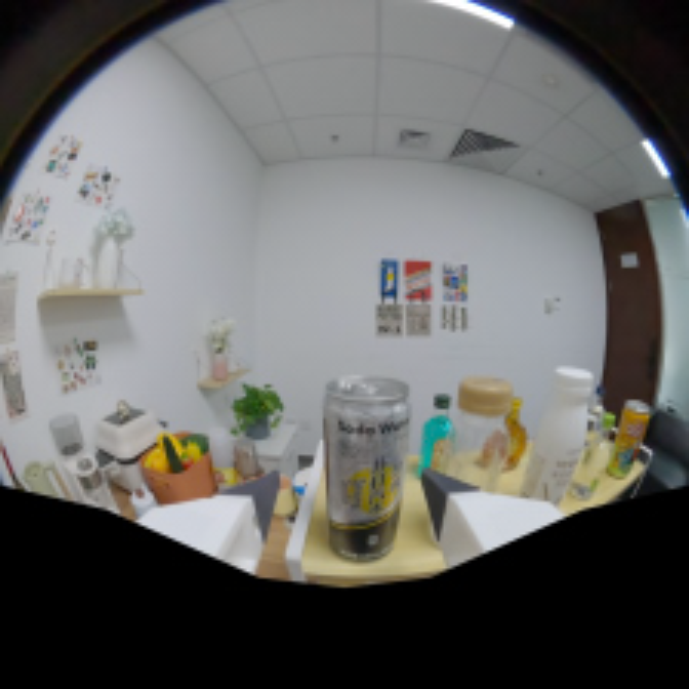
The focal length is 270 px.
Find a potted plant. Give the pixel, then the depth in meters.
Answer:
(253, 413), 1.294 meters

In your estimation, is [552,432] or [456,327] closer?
[552,432]

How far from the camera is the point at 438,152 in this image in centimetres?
161.1

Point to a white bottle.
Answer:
[567,432]

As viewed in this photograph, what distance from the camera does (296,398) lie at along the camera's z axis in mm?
2058

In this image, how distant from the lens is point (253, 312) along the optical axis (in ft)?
6.41

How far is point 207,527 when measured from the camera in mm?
63

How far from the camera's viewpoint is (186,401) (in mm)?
1106

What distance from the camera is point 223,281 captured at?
4.797 ft

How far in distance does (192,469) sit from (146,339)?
0.59 m

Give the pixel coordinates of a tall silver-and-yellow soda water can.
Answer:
(367,469)

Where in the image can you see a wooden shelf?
(438,555)

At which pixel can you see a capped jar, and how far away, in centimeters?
(490, 426), 15.2 centimeters

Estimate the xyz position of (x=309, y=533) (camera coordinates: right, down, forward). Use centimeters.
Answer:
(-3.1, 16.4, 19.2)

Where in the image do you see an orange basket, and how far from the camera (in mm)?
[173, 469], 496 mm

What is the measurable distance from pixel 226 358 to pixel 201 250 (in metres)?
0.59

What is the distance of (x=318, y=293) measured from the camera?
6.386 feet

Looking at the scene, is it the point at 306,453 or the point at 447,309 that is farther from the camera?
the point at 306,453

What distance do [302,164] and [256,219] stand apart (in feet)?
2.01

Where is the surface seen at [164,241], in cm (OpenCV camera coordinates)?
(-76.3, -44.5, 88.3)

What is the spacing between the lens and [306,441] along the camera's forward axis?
2.10 meters

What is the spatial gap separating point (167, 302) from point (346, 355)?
1309 millimetres

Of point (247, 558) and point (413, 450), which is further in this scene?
point (413, 450)
